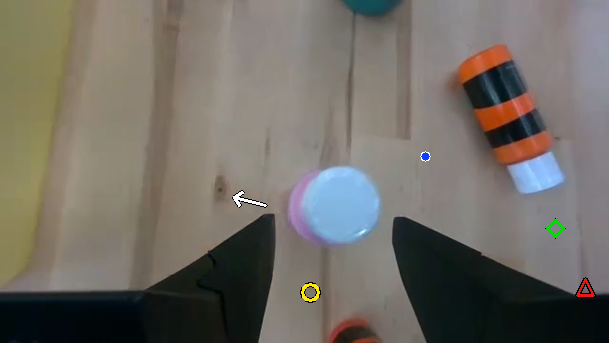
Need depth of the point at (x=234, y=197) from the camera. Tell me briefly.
The distance between the lens and the point at (x=234, y=197) is 19.5 centimeters.
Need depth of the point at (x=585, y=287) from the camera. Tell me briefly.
In camera coordinates, the point at (x=585, y=287) has a depth of 21.9 centimeters.
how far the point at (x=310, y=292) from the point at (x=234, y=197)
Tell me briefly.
The distance from the point at (x=310, y=292) to the point at (x=234, y=197) is 7.7 centimeters.
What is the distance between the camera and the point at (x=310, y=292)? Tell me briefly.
The point at (x=310, y=292) sits 19.4 centimeters from the camera.
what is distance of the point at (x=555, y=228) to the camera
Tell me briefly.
The camera sees the point at (x=555, y=228) at a depth of 22.2 centimeters.
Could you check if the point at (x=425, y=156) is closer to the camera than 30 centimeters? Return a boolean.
true
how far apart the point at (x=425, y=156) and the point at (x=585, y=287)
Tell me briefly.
The distance separating the point at (x=425, y=156) and the point at (x=585, y=287) is roughly 15.0 centimeters.
